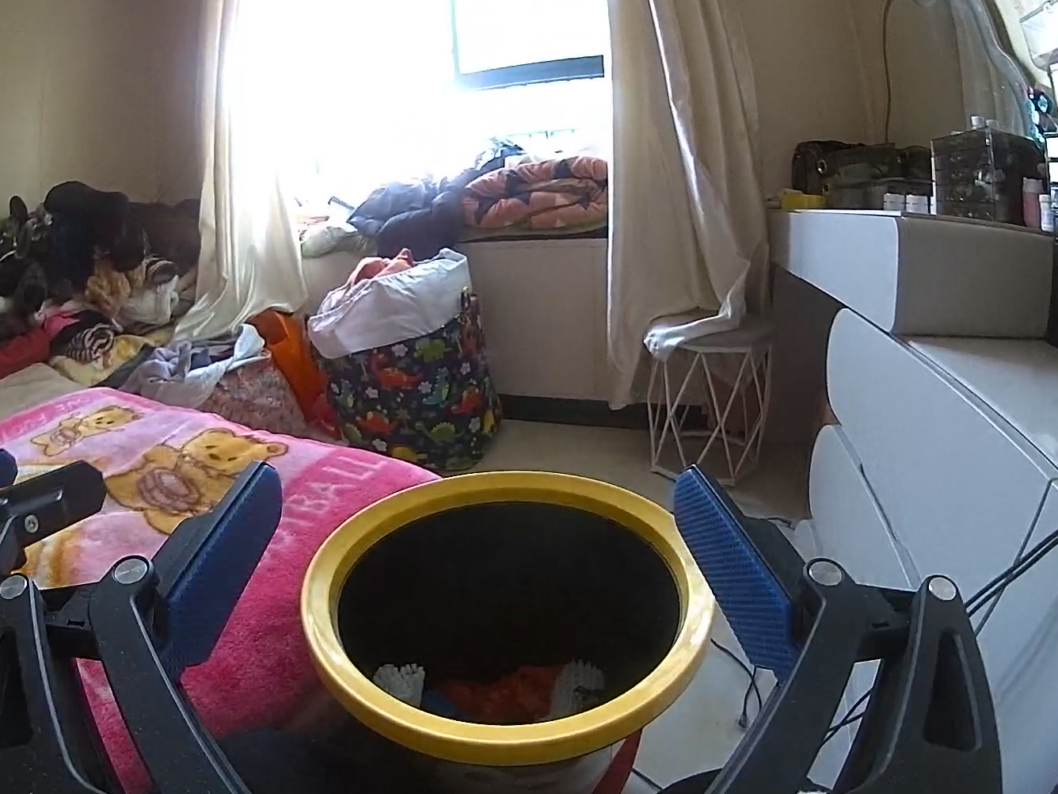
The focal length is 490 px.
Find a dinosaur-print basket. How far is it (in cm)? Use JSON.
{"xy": [422, 398], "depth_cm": 134.7}
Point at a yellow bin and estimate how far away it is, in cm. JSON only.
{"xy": [479, 577], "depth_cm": 39.7}
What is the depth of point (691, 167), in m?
1.084
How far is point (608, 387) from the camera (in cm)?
158.0
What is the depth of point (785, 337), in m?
1.212
